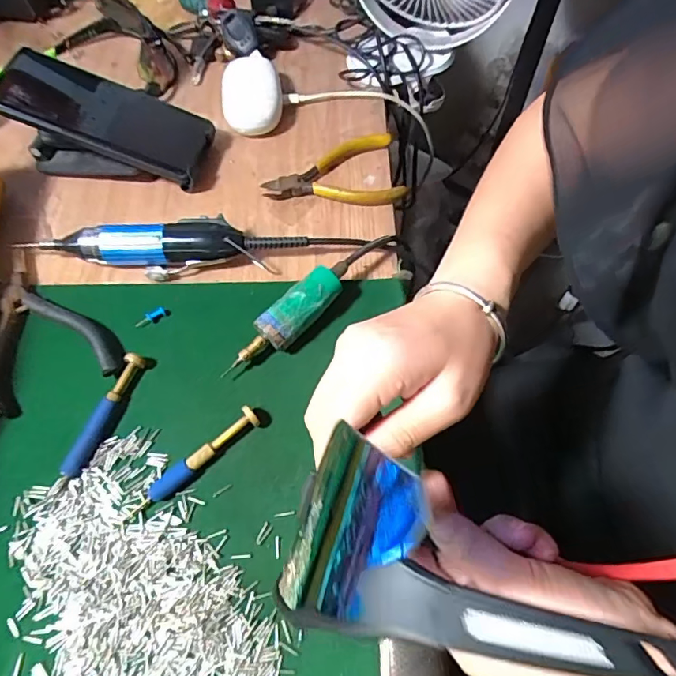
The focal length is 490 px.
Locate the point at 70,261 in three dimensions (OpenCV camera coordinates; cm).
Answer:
(-21.9, -6.3, 40.1)

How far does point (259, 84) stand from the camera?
1.516 feet

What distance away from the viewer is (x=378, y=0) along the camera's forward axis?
520mm

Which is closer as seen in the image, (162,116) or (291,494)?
(291,494)

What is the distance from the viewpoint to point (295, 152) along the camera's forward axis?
46.5 centimetres

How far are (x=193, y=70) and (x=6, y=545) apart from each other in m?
0.480

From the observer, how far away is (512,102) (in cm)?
109.2

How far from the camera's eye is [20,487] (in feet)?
1.019

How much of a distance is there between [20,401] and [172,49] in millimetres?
412

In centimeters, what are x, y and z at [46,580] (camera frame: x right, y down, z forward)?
(-16.9, 14.1, 28.4)

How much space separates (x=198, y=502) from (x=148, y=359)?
11.0 cm

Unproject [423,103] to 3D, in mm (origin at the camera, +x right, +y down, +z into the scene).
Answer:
(93, -254, 532)

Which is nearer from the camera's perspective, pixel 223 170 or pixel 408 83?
pixel 223 170

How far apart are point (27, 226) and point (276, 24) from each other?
33.5 cm

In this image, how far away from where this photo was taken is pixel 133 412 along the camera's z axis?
334mm

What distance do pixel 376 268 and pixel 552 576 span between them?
25.0cm

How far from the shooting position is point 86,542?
29.2 centimetres

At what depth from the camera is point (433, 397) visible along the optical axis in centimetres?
21.5

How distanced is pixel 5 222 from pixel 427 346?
412 mm

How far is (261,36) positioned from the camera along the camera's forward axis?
531 millimetres

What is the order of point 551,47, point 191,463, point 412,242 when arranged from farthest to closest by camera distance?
point 551,47, point 412,242, point 191,463

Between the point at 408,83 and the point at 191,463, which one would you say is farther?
the point at 408,83

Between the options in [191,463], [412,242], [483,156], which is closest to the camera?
[191,463]
